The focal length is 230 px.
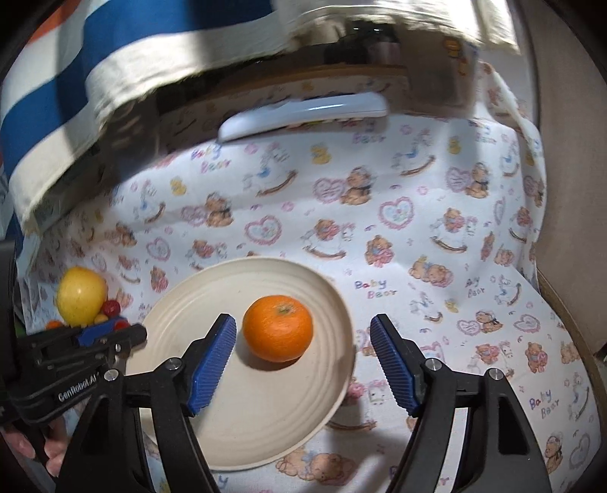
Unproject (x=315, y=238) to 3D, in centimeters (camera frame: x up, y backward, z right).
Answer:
(1.7, -22.9, 1.2)

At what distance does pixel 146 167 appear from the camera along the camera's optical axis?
19.6cm

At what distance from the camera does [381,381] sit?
13.9 cm

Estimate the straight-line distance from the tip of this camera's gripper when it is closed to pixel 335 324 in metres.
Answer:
0.052

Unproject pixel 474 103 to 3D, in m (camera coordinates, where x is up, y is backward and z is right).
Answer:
(0.158, -0.153, 0.177)

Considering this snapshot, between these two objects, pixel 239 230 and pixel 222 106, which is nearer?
pixel 239 230

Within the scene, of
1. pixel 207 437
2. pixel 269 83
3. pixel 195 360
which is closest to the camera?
pixel 195 360

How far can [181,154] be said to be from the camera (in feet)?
0.595

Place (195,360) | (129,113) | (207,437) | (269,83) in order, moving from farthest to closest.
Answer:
(269,83) > (129,113) > (207,437) > (195,360)

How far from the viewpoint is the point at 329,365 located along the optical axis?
151 millimetres

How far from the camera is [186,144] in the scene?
0.800 ft

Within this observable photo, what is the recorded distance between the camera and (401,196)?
0.665 feet

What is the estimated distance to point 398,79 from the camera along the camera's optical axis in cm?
22.4

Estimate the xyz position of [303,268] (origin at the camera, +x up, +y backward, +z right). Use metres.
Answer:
(-0.011, -0.210, 0.000)

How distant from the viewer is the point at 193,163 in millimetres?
178

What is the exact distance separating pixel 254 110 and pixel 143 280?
0.811ft

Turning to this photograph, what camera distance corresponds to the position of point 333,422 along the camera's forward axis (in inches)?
4.80

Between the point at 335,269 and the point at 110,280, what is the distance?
32.4cm

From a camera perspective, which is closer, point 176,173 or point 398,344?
point 398,344

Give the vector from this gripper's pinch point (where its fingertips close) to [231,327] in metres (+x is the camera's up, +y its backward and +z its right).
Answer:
(0.000, 0.019, -0.037)

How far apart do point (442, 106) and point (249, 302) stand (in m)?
0.274

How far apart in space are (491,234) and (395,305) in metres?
0.137

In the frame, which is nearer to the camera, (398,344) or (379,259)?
(398,344)

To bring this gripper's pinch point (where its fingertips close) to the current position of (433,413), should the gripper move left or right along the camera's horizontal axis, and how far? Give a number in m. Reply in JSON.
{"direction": "right", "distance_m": 0.037}

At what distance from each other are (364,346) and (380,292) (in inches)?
2.30

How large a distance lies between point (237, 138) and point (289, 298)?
5.35 inches

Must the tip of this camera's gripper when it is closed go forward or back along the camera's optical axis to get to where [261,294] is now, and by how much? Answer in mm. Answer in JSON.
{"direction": "forward", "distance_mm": 89}
